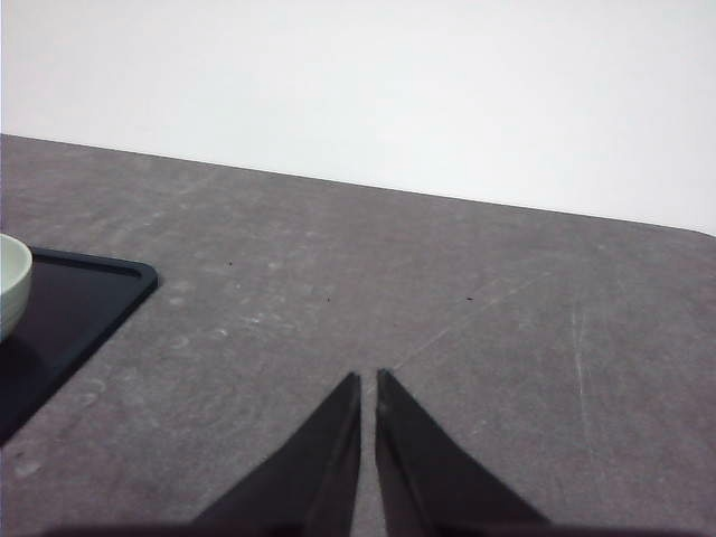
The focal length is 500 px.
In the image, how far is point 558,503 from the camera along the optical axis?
0.28m

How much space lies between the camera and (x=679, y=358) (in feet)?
1.36

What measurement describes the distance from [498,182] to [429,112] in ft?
0.44

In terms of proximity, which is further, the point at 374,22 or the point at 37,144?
the point at 37,144

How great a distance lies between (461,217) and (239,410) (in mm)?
423

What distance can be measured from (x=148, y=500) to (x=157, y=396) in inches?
2.96

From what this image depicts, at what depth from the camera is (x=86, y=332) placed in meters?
0.35

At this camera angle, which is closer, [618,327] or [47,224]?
[618,327]

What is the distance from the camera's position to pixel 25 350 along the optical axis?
1.088ft

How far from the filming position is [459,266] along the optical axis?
52.4 centimetres

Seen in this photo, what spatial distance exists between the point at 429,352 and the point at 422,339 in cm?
1.7

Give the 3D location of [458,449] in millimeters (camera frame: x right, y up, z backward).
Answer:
(16, -31, -87)

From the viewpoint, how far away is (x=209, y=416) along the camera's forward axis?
0.996ft

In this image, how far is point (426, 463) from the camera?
0.08 metres

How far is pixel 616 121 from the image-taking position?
642 millimetres

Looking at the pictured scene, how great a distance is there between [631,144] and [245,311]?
537 millimetres

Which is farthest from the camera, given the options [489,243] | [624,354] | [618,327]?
[489,243]

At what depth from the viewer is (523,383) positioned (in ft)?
1.20

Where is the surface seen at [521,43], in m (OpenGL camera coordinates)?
(0.186, 0.271, -0.614)

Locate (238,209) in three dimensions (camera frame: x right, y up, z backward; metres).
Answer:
(-0.151, 0.067, -0.591)

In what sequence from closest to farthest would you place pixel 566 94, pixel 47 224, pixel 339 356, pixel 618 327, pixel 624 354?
pixel 339 356
pixel 624 354
pixel 618 327
pixel 47 224
pixel 566 94

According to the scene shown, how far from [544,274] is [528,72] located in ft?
0.88

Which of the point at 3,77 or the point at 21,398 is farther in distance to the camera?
the point at 3,77
